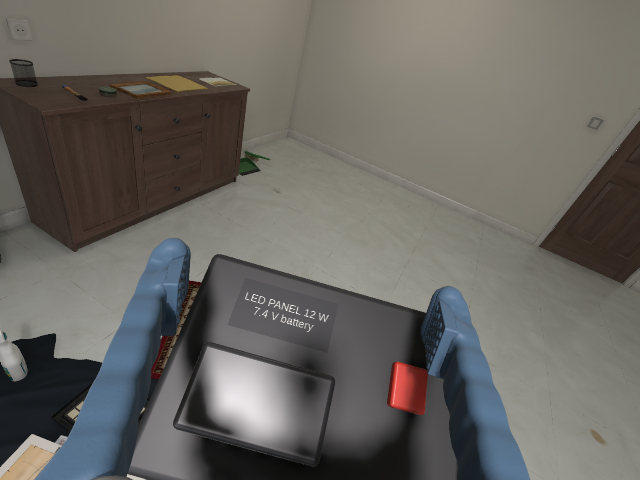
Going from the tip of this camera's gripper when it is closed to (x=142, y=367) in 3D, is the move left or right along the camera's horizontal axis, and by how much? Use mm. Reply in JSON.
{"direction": "left", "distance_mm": 46}

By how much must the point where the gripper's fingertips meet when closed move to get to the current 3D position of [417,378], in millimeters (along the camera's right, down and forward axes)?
(59, 52, 9)

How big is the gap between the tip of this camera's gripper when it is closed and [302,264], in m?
2.078

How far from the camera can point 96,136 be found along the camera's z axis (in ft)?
5.389

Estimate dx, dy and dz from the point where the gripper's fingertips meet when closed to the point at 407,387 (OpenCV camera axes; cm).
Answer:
(5.3, 5.5, 0.6)

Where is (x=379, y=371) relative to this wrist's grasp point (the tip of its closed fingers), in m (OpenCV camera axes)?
(0.039, 0.050, 0.016)

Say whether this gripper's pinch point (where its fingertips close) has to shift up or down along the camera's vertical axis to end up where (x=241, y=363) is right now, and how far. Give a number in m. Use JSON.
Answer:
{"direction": "down", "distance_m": 0.035}

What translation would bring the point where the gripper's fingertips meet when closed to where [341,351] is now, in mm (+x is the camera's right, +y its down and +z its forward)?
(17, 39, 17)

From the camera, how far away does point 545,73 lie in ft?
9.049

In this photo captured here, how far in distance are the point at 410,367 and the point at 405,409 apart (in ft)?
0.072

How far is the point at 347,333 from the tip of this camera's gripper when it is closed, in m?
0.043

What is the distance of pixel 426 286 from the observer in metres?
2.386

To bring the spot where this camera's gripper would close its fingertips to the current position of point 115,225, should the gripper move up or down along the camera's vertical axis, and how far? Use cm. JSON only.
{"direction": "up", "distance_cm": 11.3}

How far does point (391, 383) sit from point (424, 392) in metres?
0.018

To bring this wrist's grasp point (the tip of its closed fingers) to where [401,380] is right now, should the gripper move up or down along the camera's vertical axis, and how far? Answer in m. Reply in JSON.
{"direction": "down", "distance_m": 0.052}

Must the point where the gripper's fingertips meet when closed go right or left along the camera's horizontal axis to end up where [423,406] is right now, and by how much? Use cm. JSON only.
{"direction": "right", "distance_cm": 6.1}

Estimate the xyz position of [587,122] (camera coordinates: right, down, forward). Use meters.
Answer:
(2.255, -0.990, 2.768)

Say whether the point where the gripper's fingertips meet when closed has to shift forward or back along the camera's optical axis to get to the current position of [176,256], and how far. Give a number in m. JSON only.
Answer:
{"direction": "back", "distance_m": 0.025}

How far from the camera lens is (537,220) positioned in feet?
10.697

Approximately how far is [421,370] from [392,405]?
0.026 meters
